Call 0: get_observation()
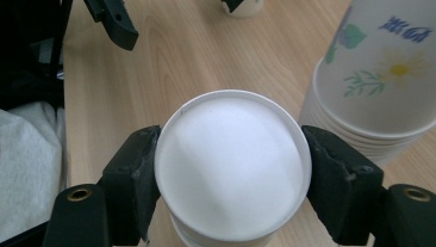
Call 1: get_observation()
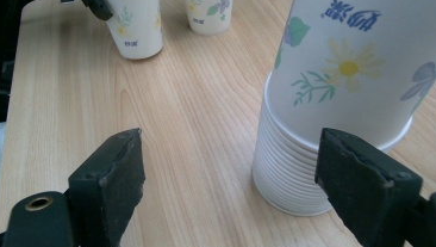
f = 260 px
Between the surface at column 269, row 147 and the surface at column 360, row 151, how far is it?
Approx. 8.3 cm.

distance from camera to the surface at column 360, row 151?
Approx. 7.8 cm.

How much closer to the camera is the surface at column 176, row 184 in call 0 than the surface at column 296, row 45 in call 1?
2.4 cm.

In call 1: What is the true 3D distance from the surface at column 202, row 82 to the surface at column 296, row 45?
Approx. 18.2 cm.

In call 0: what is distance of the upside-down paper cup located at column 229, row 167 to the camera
Approx. 8.3 cm.

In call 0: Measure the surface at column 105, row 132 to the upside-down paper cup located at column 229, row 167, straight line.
Approx. 23.4 cm.

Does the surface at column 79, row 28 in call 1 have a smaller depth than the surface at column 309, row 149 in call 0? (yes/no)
No.

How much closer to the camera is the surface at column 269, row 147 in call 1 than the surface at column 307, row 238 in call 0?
4.6 cm.

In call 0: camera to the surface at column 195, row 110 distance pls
Approx. 9.1 cm.

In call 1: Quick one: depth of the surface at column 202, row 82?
Approx. 28.0 cm.

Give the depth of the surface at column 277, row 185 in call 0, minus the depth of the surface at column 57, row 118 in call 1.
-18.1 cm.

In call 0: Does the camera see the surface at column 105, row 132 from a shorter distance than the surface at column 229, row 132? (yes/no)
No.

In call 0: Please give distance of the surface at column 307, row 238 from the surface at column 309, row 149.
Approx. 15.3 cm.

